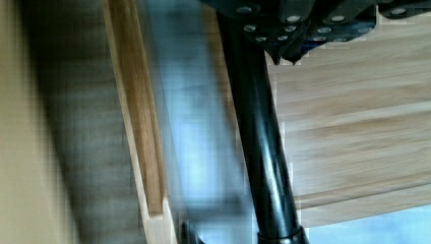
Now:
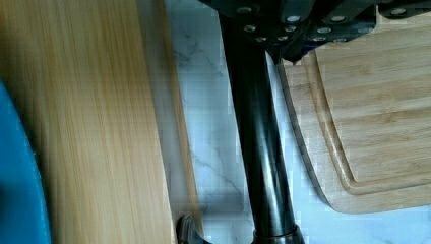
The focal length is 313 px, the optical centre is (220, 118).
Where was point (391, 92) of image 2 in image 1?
[321, 107]
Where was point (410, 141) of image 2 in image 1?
[339, 157]
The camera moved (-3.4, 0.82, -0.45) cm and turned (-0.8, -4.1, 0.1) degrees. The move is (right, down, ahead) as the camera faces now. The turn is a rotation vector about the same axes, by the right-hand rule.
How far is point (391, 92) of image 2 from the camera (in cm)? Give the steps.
In image 1: (321, 107)
Lens distortion: small
Without the rotation = (321, 107) rotated by (0.8, 4.1, -0.1) degrees = (346, 102)
Parallax in x = 346 - 391 = -45 px
Pixels from centre = 346 - 220 = 126 px
Depth = (focal length × move right - pixels from centre × move ahead) / parallax = (313 × (-3.4) - 126 × (-0.45)) / (-45) = (-1064.2 - (-56.7)) / (-45) = -1007.5 / (-45) = 22.4 cm
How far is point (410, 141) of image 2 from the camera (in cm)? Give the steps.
In image 1: (339, 157)
Lens distortion: small
Without the rotation = (339, 157) rotated by (0.8, 4.1, -0.1) degrees = (365, 153)
Parallax in x = 365 - 410 = -45 px
Pixels from centre = 365 - 220 = 145 px
Depth = (focal length × move right - pixels from centre × move ahead) / parallax = (313 × (-3.4) - 145 × (-0.45)) / (-45) = (-1064.2 - (-65.25)) / (-45) = -998.95 / (-45) = 22.2 cm
